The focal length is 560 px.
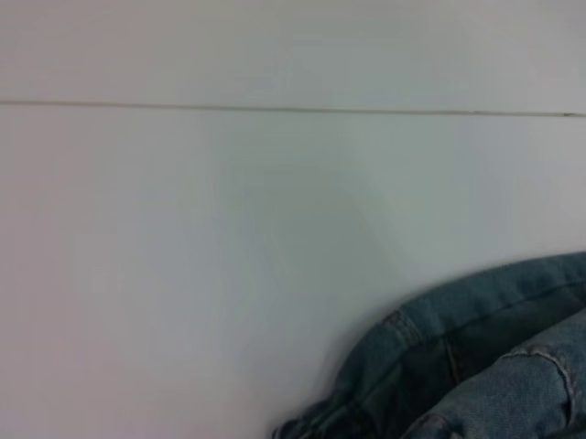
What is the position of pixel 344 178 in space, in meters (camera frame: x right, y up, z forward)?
(0.037, 0.028, 0.354)

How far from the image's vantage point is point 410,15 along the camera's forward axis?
1.705ft

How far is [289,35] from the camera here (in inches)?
17.10

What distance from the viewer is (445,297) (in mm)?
295

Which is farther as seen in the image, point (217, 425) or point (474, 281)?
point (474, 281)

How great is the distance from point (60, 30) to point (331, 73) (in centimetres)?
18.9

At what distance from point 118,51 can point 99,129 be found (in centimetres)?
7.3

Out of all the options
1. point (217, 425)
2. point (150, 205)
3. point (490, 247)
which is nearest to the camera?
point (217, 425)

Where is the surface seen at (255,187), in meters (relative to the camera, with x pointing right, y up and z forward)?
(-0.018, 0.020, 0.324)

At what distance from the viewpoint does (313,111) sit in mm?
386

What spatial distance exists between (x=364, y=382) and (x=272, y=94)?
216 mm

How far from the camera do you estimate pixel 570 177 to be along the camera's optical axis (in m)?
0.448

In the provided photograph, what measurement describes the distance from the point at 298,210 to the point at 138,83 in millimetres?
129

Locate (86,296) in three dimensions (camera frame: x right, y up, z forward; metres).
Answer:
(-0.090, -0.034, 0.253)

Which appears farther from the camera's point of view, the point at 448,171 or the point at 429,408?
the point at 448,171

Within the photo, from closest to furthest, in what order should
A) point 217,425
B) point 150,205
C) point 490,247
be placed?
1. point 217,425
2. point 150,205
3. point 490,247

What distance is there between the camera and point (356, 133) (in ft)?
1.270

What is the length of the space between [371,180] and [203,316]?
0.154 meters

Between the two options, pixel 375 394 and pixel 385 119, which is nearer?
pixel 375 394

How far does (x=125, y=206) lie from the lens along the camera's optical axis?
0.288 m

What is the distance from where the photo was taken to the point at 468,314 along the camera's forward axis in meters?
0.296

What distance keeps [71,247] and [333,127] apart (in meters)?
0.193

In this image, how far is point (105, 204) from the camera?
0.935 ft
